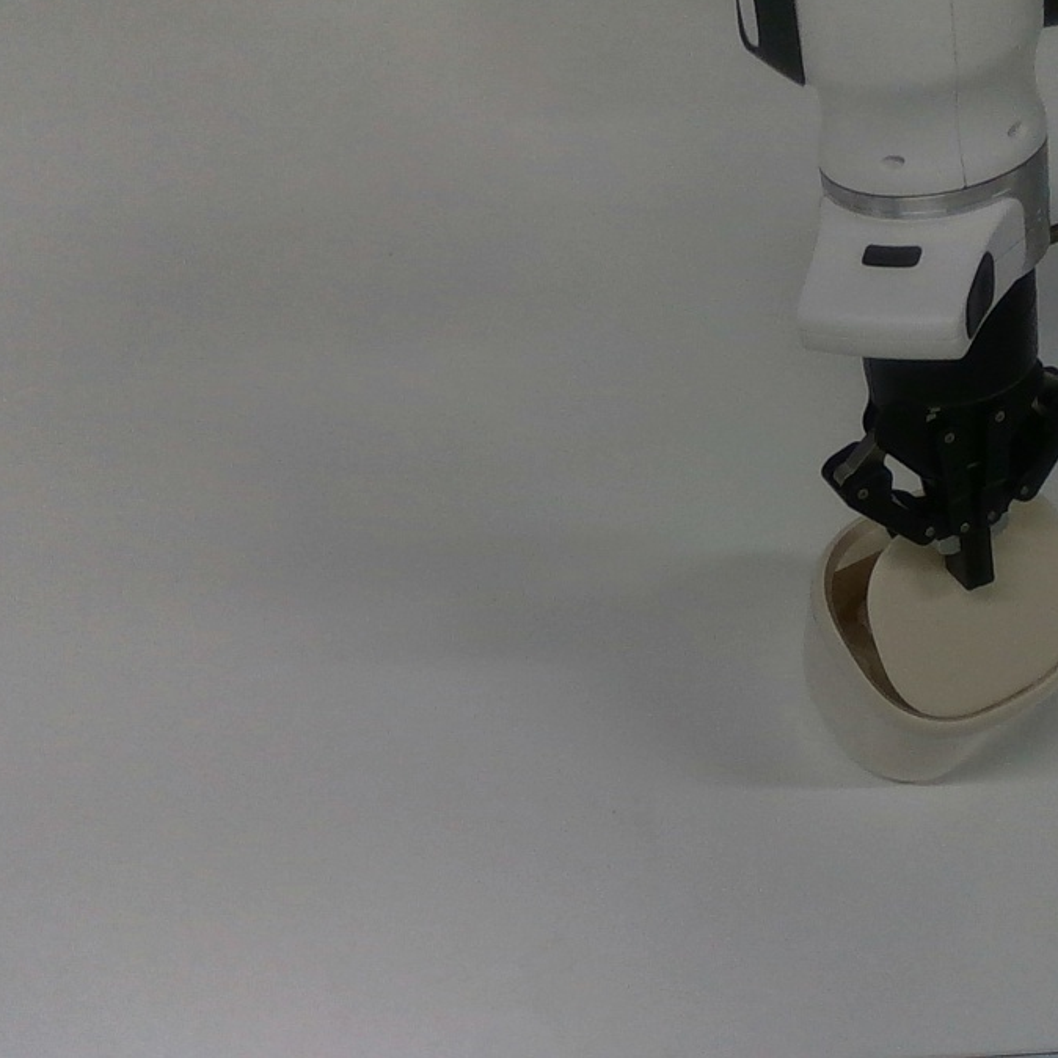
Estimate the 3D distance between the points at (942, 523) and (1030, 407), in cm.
6.8
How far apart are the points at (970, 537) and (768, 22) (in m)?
0.252
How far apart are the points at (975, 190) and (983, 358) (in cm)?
7.9
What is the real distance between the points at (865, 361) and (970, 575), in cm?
13.2
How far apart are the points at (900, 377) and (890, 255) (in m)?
0.077
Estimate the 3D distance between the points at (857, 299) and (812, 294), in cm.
1.8
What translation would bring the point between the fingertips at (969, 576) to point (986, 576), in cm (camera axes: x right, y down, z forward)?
0.6, -0.1, -1.2
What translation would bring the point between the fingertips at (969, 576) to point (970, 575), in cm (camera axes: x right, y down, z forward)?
-0.2, -0.2, -1.6
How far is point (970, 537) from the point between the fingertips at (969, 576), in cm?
3.6
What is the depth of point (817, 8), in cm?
48.7
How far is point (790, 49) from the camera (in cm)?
54.1
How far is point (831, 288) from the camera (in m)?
0.510
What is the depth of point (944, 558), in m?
0.666
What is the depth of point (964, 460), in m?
0.616
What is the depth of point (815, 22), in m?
0.491
